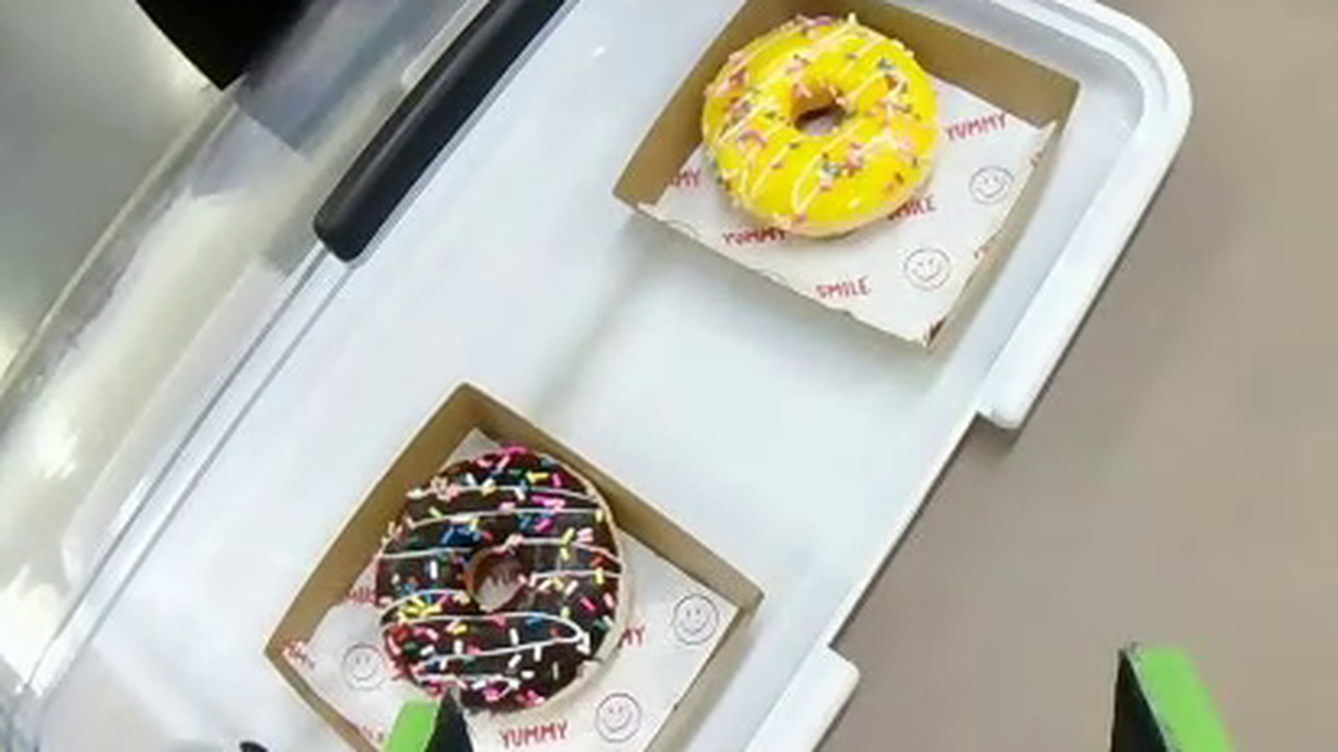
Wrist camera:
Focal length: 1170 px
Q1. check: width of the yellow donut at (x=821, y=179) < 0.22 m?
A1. yes

